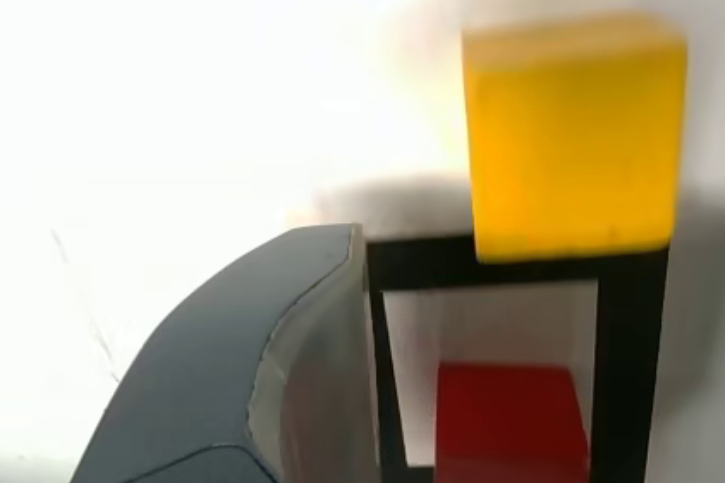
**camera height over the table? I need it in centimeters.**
17.0 cm

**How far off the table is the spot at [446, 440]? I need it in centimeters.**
3.4 cm

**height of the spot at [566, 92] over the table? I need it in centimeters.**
4.0 cm

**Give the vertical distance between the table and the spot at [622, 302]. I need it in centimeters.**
0.0 cm

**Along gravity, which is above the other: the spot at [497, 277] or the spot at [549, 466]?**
The spot at [549, 466]

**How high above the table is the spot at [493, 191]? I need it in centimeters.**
4.0 cm

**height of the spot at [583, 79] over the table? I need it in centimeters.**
4.0 cm

